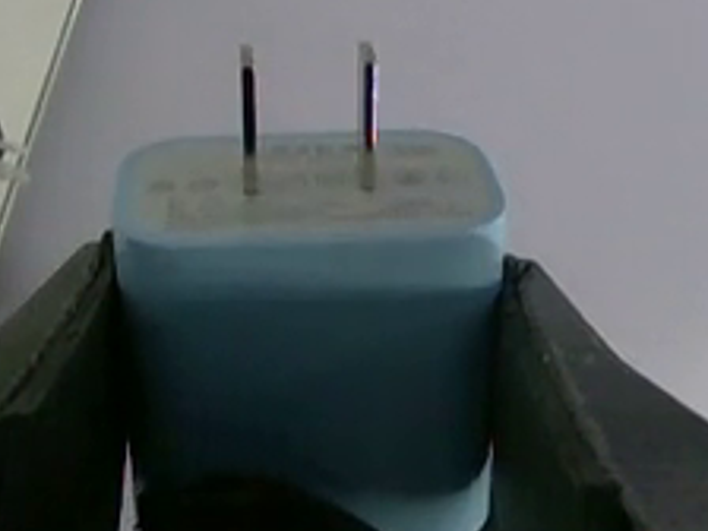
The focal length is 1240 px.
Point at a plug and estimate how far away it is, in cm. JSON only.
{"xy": [311, 314], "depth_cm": 12.5}
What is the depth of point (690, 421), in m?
0.093
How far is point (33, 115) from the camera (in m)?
0.704
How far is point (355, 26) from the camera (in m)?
0.769
